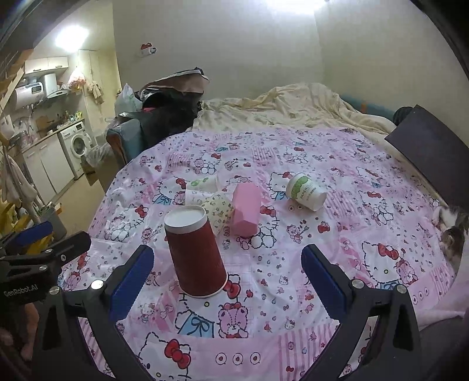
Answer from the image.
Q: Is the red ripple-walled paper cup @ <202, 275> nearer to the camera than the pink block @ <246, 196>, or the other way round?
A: red ripple-walled paper cup
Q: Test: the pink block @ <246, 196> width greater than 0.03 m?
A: Yes.
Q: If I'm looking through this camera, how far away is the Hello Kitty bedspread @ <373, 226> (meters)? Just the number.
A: 0.300
